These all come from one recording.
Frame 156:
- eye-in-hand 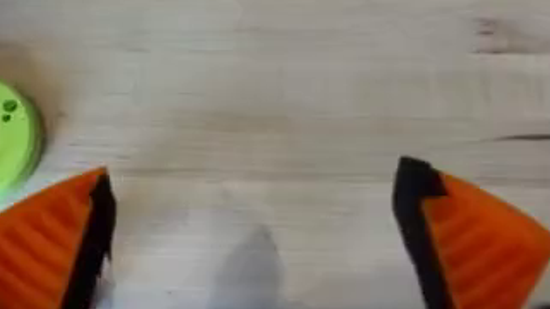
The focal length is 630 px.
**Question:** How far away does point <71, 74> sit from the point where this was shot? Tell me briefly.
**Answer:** 44.9 centimetres, roughly.

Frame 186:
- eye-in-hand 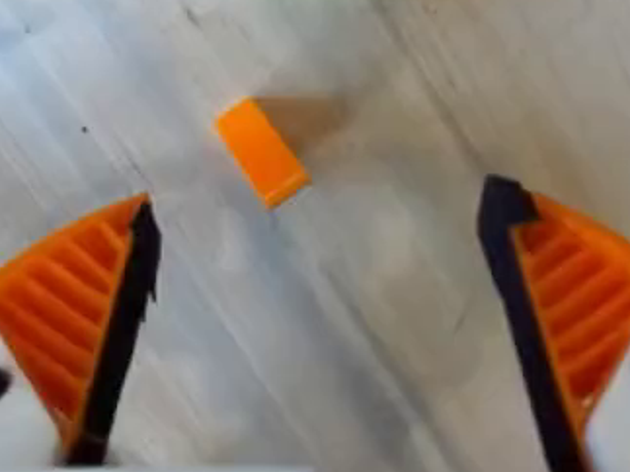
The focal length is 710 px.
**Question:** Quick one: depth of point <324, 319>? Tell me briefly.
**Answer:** Its depth is about 36.8 centimetres.

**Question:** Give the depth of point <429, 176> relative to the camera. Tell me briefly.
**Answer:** That's 36.4 centimetres.

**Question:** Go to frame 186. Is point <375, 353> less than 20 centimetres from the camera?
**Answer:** No

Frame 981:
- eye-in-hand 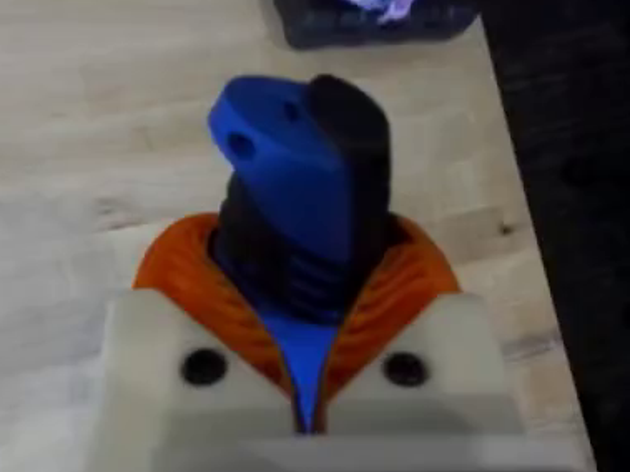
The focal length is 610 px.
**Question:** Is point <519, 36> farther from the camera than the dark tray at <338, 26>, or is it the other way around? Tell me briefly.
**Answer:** Point <519, 36> is more distant.

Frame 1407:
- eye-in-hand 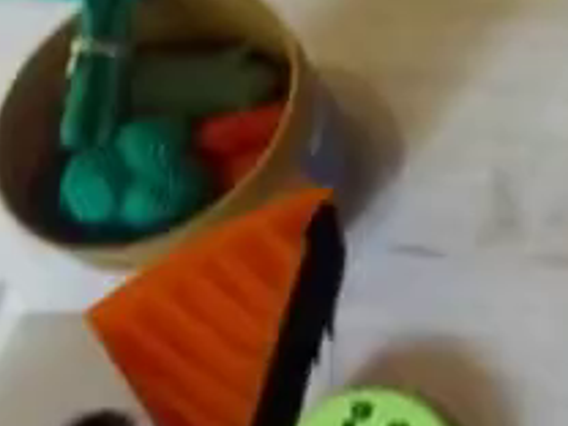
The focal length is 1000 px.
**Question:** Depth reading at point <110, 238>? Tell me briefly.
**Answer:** It's roughly 43.6 centimetres from the lens.

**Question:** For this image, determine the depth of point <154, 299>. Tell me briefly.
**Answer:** I'd say 15.2 centimetres.

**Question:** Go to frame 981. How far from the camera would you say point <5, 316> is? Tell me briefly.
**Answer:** Roughly 45.9 centimetres from the viewpoint.

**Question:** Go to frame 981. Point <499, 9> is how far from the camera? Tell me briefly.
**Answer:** 168.9 centimetres or so.

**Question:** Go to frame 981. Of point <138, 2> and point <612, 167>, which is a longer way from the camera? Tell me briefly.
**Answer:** Point <612, 167>.

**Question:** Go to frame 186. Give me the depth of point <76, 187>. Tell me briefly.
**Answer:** Looks like 34.5 centimetres.

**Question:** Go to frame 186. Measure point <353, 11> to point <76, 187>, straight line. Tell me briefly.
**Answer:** They're about 16.1 centimetres apart.

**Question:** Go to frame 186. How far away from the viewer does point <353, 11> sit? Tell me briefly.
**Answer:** The depth is 34.8 centimetres.

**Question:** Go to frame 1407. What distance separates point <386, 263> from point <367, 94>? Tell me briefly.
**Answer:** Approximately 9.6 centimetres.

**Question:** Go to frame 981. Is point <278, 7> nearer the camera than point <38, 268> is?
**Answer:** No

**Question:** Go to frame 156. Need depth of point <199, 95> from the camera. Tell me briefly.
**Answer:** 44.3 centimetres from the camera.

